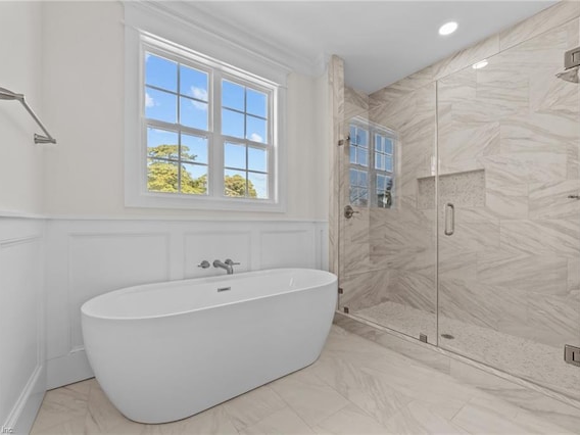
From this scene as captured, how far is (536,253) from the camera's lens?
2024mm

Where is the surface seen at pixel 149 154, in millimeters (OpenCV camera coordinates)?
(-1048, -472, 2130)

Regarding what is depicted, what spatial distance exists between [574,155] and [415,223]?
118 cm

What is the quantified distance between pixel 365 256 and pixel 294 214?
88cm

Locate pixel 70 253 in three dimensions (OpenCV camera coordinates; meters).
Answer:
(-1.30, 0.22, 1.72)

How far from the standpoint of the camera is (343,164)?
2.72 m

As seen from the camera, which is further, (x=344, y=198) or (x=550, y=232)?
(x=344, y=198)

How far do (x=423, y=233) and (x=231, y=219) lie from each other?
5.67 ft

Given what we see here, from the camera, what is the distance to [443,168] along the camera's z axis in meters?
2.37

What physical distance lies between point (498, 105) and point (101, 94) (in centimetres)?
298

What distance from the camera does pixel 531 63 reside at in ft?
5.90

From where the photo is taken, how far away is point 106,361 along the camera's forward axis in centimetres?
124

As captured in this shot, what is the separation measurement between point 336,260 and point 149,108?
2.03m

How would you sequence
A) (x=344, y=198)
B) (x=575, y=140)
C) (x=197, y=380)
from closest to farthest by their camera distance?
(x=197, y=380) < (x=575, y=140) < (x=344, y=198)

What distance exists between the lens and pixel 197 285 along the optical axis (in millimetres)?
2021

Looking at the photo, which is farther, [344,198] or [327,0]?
[344,198]

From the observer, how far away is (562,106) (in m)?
1.77

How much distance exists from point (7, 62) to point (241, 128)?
1.57m

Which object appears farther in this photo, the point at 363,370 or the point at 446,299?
the point at 446,299

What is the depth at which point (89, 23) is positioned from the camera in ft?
5.90

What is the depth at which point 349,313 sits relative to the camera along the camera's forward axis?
2.53 m

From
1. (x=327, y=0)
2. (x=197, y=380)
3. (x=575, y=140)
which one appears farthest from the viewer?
(x=327, y=0)

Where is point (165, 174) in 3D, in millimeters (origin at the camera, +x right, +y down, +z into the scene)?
(-955, -337, 2189)
